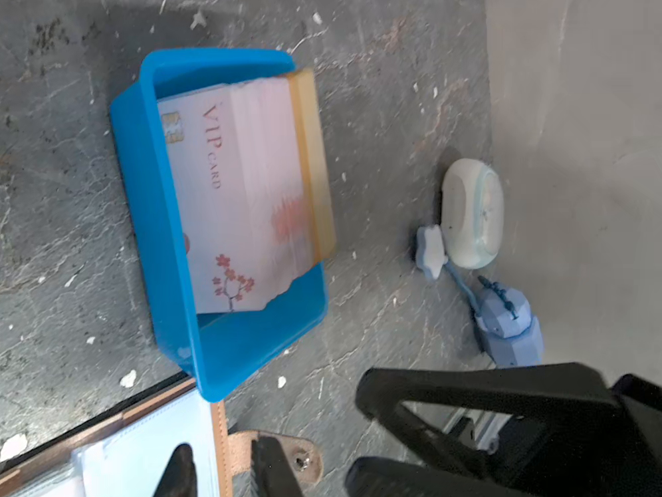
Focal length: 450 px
1. distance from camera to the point at (597, 305)? Answer in a sentence.
Looking through the camera, the point at (597, 305) is about 67.4 cm away.
2. The point at (130, 472) or the point at (614, 230): which one is nearer the camera? Answer in a sentence.
Comparing the point at (130, 472) with the point at (614, 230), the nearer to the camera is the point at (130, 472).
3. Estimate how far the point at (328, 23) lies from the small blue plastic tray seen at (135, 183) in the physical scene. Answer in a sentence.
The estimated distance from the point at (328, 23) to the small blue plastic tray seen at (135, 183) is 20.2 cm.
4. Roughly how far is the point at (96, 150) from the point at (597, 305) in the actual scene? Answer in a sentence.
A string stretched from the point at (96, 150) to the point at (597, 305) would measure 66.9 cm.
5. Is the small blue plastic tray seen at (135, 183) in front of the point at (328, 23), as seen from the camera? (yes/no)
Yes
6. Determine whether the point at (249, 414) is located at a distance greater than 50 cm from the camera. (yes/no)
No
